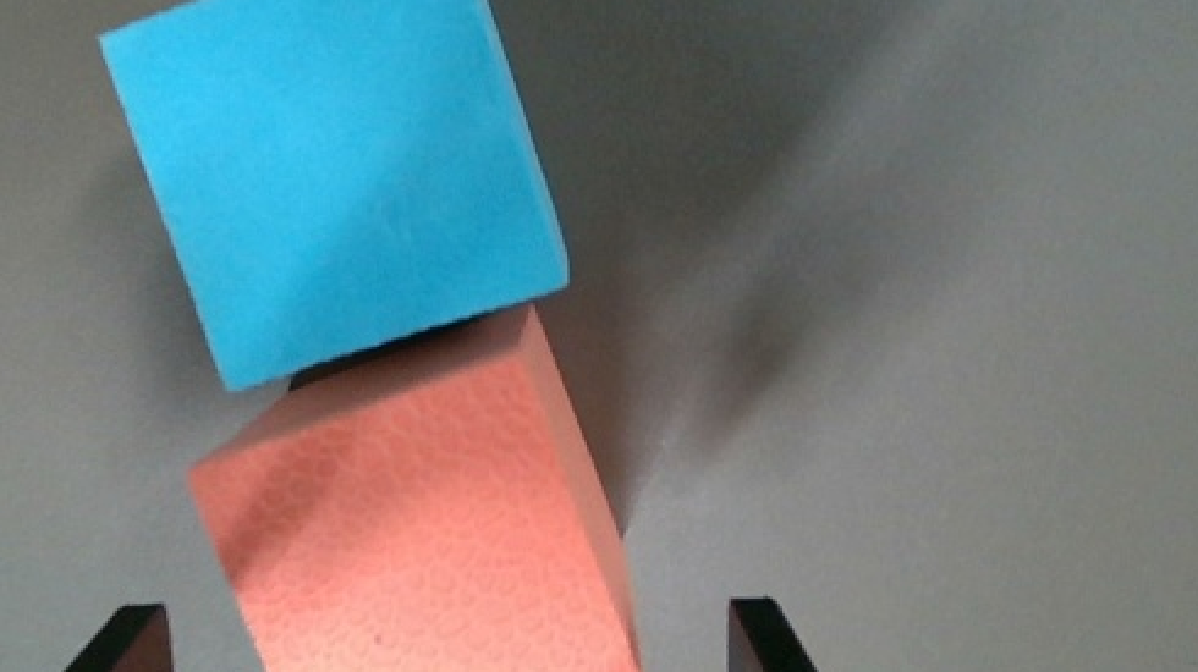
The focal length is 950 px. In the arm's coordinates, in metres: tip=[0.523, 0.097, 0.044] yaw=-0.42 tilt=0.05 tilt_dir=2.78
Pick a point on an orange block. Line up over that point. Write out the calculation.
Orange block: at (407, 519)
Where the gripper would land: (452, 621)
Error right in the image ≈ -0.006 m
Error up in the image ≈ 0.023 m
Image right, in the arm's axes = (cos(yaw), sin(yaw)) = (cos(-0.42), sin(-0.42)) = (0.913, -0.408)
Image up, in the arm's axes = (-sin(yaw), cos(yaw)) = (0.408, 0.913)
Move = error right × image right + error up × image up = -0.006 × (0.913, -0.408) + 0.023 × (0.408, 0.913) = (0.004, 0.023) m
New position = tip + move = (0.523, 0.097) + (0.004, 0.023) = (0.527, 0.120) m
Distance to move = √(0.004² + 0.023²) = 0.023 m
Lined up to begin with (within 0.02 m)? 0.023 ≥ 0.02, so no
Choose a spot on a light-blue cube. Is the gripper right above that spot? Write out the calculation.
Light-blue cube: at (326, 120)
Where the gripper would land: (452, 621)
Error right in the image ≈ -0.016 m
Error up in the image ≈ 0.086 m
Image right, in the arm's axes = (cos(yaw), sin(yaw)) = (cos(-0.42), sin(-0.42)) = (0.913, -0.408)
Image up, in the arm's axes = (-sin(yaw), cos(yaw)) = (0.408, 0.913)
Move = error right × image right + error up × image up = -0.016 × (0.913, -0.408) + 0.086 × (0.408, 0.913) = (0.020, 0.085) m
New position = tip + move = (0.523, 0.097) + (0.020, 0.085) = (0.543, 0.182) m
Distance to move = √(0.020² + 0.085²) = 0.087 m
Lined up (within 0.02 m)? 0.087 ≥ 0.02, so no
